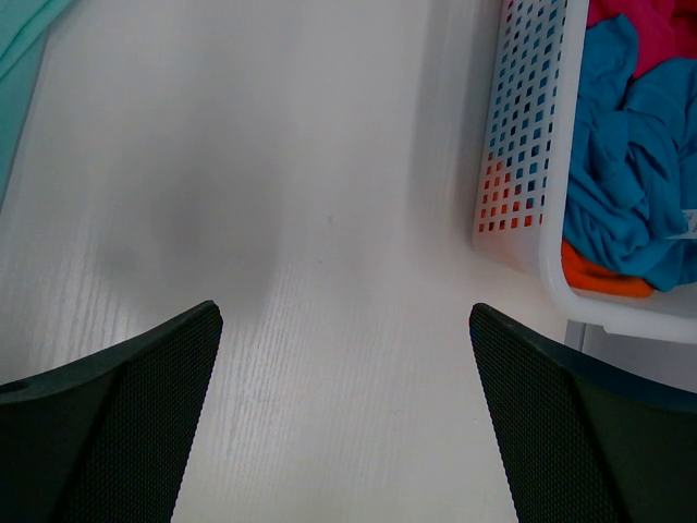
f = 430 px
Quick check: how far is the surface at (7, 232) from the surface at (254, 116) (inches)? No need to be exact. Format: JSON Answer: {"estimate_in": 6}
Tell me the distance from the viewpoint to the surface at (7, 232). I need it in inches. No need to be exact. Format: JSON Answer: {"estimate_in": 8}
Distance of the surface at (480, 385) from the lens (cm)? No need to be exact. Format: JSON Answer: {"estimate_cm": 33}
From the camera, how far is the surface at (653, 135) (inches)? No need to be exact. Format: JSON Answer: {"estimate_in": 12}
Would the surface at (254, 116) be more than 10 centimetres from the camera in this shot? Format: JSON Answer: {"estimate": true}
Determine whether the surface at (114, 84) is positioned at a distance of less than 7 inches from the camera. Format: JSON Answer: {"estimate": false}
